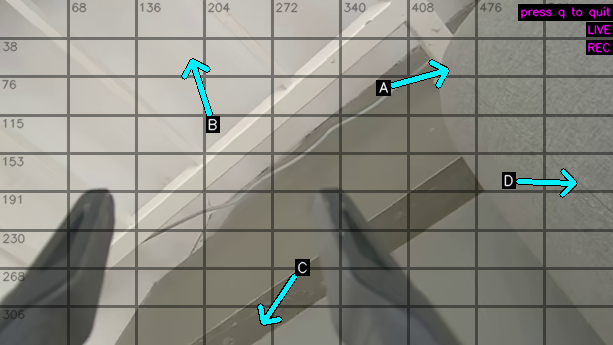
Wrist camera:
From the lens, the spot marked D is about 301 millimetres away.
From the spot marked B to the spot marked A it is 648 millimetres.
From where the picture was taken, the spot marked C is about 841 millimetres away.
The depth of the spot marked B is 997 millimetres.
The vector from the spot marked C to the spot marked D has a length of 629 millimetres.
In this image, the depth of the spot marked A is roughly 467 millimetres.
